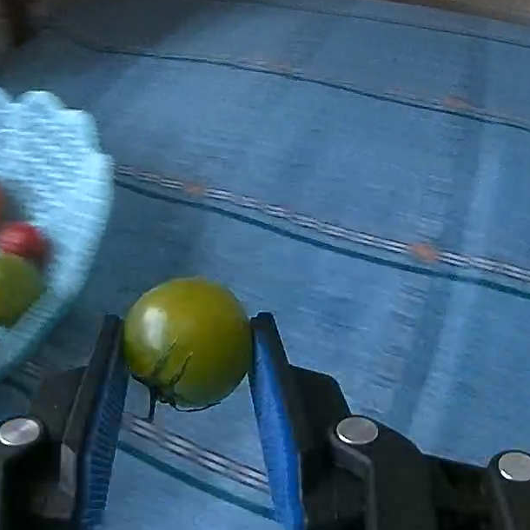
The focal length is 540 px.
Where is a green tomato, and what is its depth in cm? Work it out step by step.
Position in the image: (185, 332)
Opposite edges: (159, 285), (217, 401)
Size in the image = √((217 - 159)² + (401 - 285)²) = 130 px
True size ≈ 3.0 cm
Distance = focal length × true size / size in the image = 540 × 3.0 / 130 = 12.5 cm
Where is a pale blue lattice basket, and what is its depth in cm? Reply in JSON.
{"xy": [41, 148], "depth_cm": 30.2}
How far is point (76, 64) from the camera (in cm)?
41.8
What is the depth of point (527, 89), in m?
0.325
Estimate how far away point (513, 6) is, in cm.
88.8
